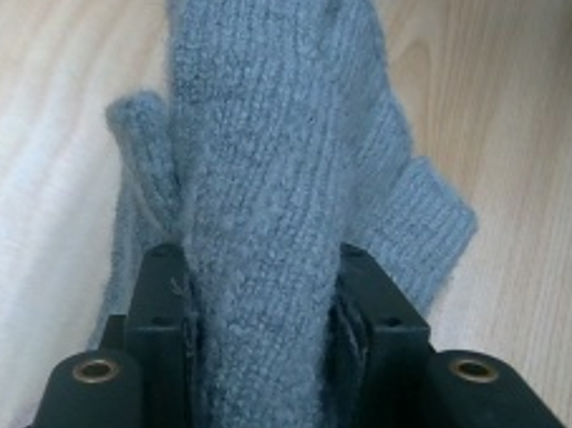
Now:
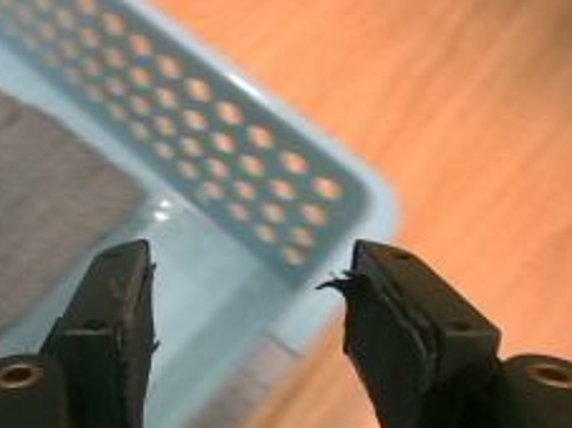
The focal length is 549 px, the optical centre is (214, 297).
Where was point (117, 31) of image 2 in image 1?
out of view
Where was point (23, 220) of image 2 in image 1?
out of view
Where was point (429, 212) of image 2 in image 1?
out of view
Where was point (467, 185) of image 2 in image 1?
hidden
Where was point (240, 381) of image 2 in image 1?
out of view
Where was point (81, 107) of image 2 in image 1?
out of view
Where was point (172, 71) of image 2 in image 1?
out of view
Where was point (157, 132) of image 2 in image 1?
out of view
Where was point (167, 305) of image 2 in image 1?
out of view
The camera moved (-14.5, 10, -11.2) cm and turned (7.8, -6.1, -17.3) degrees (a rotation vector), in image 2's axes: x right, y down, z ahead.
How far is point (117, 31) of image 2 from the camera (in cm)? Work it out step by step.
In image 1: out of view, so can't triangulate
Depth by eye ~ 22.0 cm
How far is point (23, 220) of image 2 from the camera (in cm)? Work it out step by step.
In image 1: out of view, so can't triangulate
Depth by eye ~ 24.3 cm
